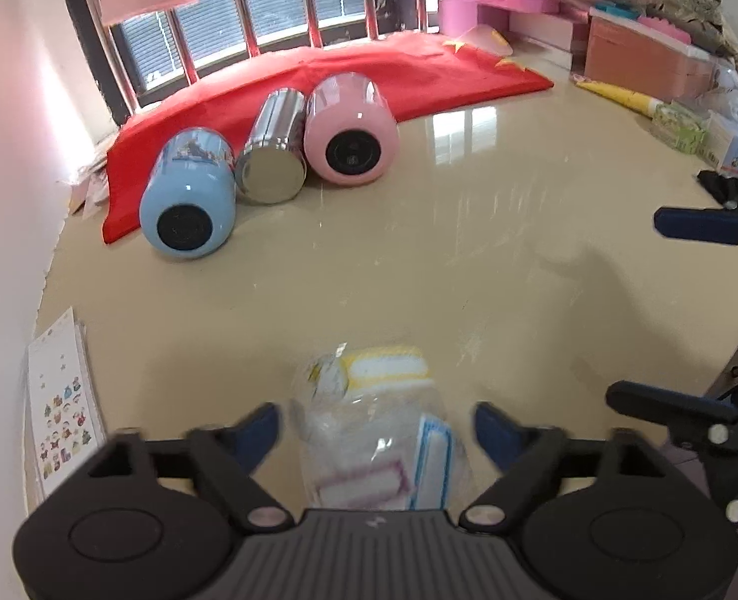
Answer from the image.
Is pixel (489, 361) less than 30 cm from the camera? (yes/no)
Yes
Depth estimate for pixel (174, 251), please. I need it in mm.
276 mm
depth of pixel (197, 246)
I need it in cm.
27.8 cm
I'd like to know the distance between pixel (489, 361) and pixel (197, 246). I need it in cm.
23.4 cm
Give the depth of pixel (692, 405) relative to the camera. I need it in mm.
86 mm
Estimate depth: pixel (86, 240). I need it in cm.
36.3 cm
